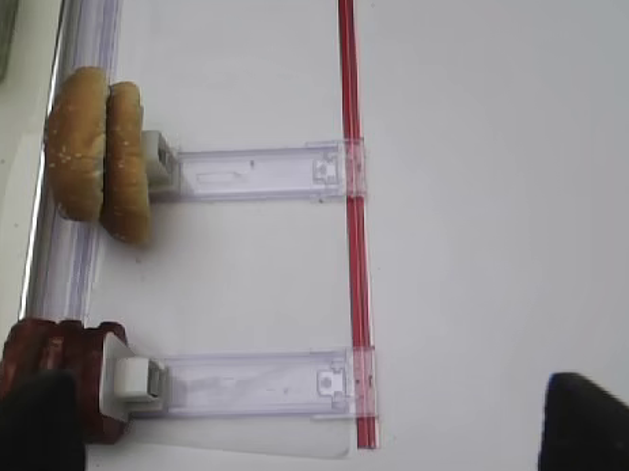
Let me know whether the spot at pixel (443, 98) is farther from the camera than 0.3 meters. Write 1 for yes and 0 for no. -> 1
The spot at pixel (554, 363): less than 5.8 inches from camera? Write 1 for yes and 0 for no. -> 0
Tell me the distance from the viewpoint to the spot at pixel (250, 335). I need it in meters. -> 0.375 meters.
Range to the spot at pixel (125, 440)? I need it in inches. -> 14.1 inches.
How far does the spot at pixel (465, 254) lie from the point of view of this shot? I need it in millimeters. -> 387 millimeters.
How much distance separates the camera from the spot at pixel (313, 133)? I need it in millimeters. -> 421 millimeters.
